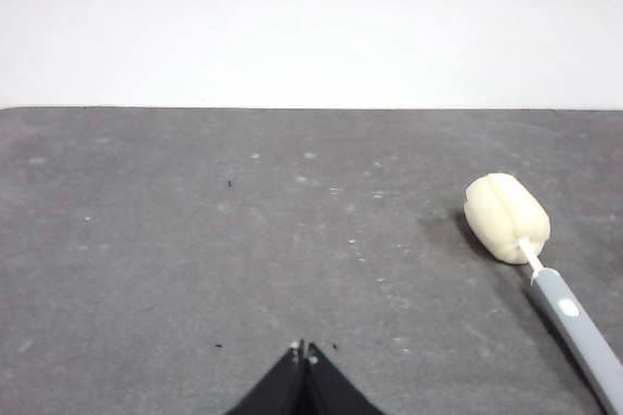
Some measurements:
Question: Tell me: the handle at (612, 384) or the sponge at (504, 214), which is nearer the camera?
Answer: the handle

Question: Tell me the actual length of the sponge at (504, 214).
Answer: Roughly 0.083 m at its longest.

